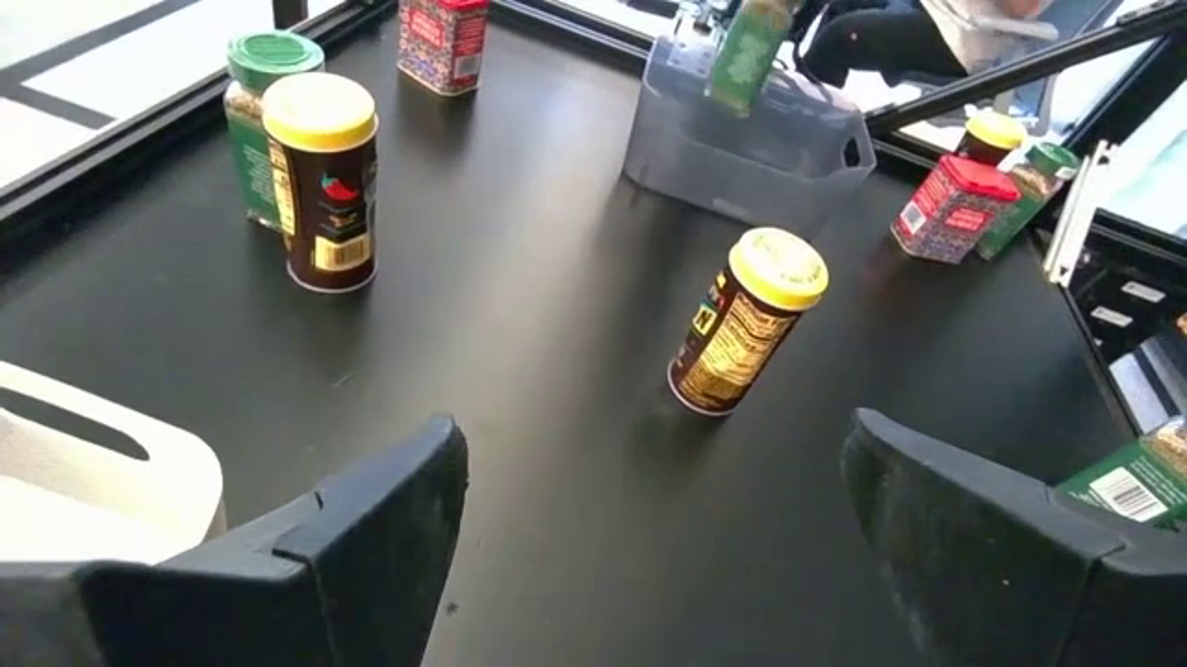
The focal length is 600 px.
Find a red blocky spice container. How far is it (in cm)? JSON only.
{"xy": [451, 65], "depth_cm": 58.0}
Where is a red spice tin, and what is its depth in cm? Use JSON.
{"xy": [967, 191], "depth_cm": 58.7}
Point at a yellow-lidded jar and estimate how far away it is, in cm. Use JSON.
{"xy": [768, 286], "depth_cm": 31.1}
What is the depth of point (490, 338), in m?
0.42
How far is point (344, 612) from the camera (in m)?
0.07
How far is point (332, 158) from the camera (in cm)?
31.9
